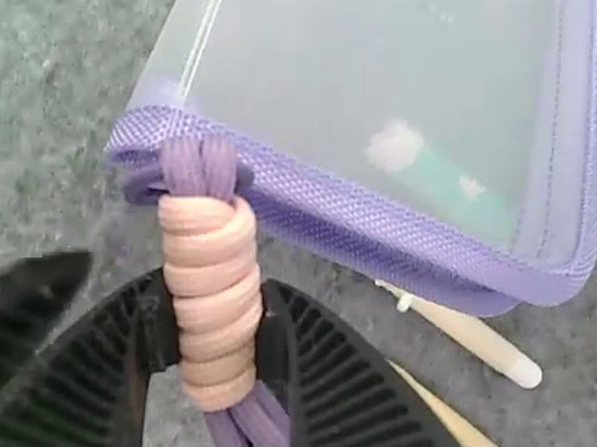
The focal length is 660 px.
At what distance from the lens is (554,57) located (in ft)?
0.897

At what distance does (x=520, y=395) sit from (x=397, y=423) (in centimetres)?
21.6

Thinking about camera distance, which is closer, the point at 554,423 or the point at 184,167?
the point at 184,167

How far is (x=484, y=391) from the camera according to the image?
0.945 ft

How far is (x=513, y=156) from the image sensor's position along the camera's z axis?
0.906 feet

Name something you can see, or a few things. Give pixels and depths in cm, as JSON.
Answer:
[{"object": "white pen", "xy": [468, 340], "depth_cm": 28.1}, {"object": "translucent pouch", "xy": [410, 31], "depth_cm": 26.2}]

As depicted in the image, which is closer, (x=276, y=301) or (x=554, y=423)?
(x=276, y=301)

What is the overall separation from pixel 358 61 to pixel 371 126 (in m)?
0.026

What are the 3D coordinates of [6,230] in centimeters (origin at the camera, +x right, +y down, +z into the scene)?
(-11.4, 0.3, 25.0)

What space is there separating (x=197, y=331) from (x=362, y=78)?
16.2 centimetres

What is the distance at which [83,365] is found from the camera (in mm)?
103

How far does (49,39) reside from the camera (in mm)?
244

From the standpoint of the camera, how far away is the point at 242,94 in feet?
0.821

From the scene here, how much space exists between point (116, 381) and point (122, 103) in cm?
17.0

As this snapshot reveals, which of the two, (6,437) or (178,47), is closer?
(6,437)

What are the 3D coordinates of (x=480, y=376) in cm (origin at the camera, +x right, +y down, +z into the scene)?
(7.5, 6.4, 28.7)

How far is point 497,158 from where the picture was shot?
0.902ft

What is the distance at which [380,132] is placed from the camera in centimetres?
26.4
